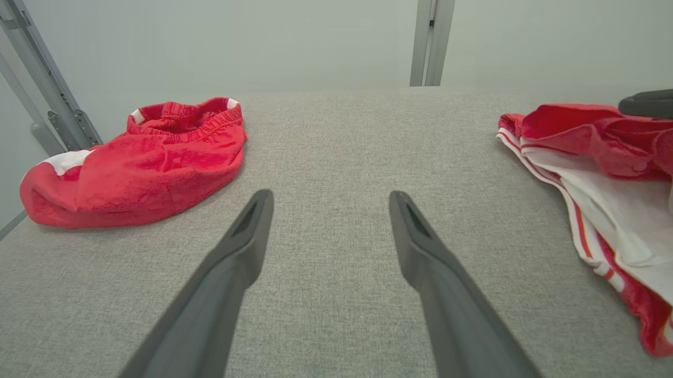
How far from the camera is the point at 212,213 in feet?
0.81

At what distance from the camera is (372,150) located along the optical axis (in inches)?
11.86

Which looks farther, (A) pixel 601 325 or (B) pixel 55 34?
(B) pixel 55 34

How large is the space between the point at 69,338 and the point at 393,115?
363 mm

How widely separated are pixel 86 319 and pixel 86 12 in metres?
0.86

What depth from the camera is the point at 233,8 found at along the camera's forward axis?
662mm

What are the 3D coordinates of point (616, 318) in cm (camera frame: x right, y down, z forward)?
(16.8, 7.8, 17.3)

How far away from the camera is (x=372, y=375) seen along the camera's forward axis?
0.16 meters

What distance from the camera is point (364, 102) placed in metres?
0.40

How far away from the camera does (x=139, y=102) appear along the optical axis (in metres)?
0.82

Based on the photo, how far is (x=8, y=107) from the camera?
0.66 m

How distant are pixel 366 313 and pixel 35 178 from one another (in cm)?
30.6

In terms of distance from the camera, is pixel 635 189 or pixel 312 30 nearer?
pixel 635 189

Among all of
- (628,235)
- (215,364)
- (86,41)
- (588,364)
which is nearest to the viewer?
(215,364)

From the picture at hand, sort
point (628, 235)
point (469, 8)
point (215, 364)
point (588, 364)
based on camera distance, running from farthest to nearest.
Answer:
point (469, 8) → point (628, 235) → point (588, 364) → point (215, 364)

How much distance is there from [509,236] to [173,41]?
849 millimetres

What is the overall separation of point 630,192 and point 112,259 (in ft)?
1.25

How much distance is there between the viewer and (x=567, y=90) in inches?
16.16

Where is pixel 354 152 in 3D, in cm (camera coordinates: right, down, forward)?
(1.9, -3.8, 30.0)

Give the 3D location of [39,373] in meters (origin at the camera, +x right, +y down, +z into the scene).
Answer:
(-0.186, 0.117, 0.163)

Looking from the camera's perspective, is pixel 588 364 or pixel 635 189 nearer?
pixel 588 364

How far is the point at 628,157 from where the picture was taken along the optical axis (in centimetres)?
17.6

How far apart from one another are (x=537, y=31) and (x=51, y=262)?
3.065 ft
